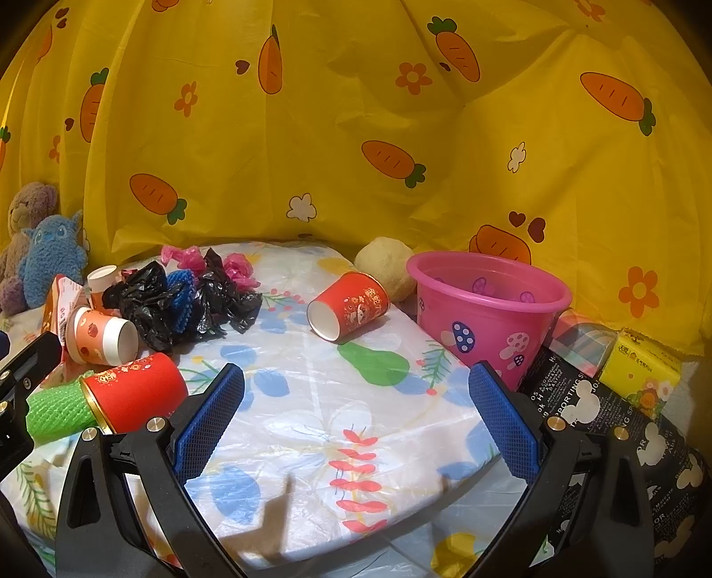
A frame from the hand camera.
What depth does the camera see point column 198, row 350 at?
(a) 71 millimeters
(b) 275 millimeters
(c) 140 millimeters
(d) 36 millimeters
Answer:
b
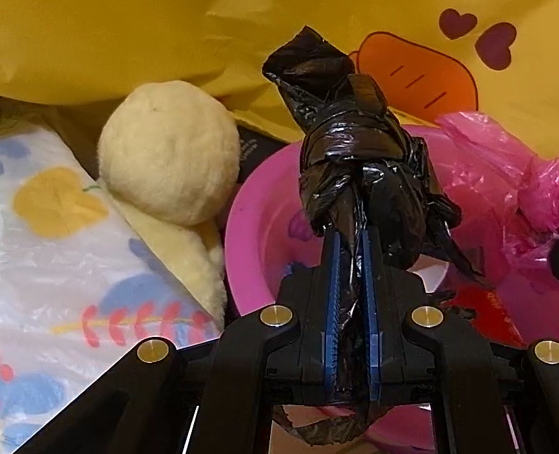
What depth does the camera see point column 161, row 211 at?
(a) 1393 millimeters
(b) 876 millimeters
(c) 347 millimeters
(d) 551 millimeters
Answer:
c
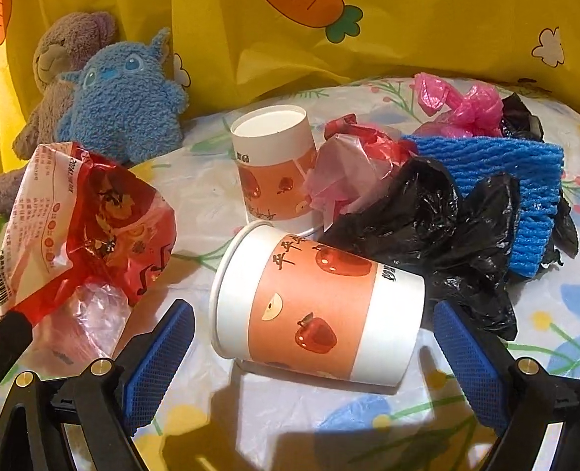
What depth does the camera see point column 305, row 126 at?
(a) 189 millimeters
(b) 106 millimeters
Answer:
a
